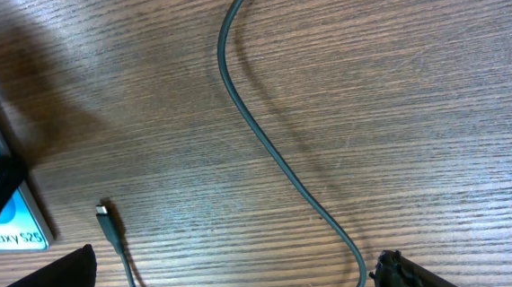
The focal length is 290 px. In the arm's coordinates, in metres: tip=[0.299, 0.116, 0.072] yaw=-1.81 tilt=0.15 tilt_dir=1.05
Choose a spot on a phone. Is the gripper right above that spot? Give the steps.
Phone: pixel (20, 233)
Going straight down, the gripper lands at: (256, 163)
Offset right in the picture ≈ -0.172 m
Offset up in the picture ≈ -0.066 m
Picture right, in the arm's axes = (cos(yaw), sin(yaw)) = (cos(-1.81), sin(-1.81)) = (-0.237, -0.972)
Picture up, in the arm's axes = (-sin(yaw), cos(yaw)) = (0.972, -0.237)
Move = offset right × picture right + offset up × picture up = -0.172 × (-0.237, -0.972) + (-0.066) × (0.972, -0.237) = (-0.023, 0.183) m
New position = tip + move = (0.299, 0.116) + (-0.023, 0.183) = (0.276, 0.299) m
Length of the move = √((-0.023)² + 0.183²) = 0.184 m
Lined up (within 0.02 m)? 0.184 ≥ 0.02, so no
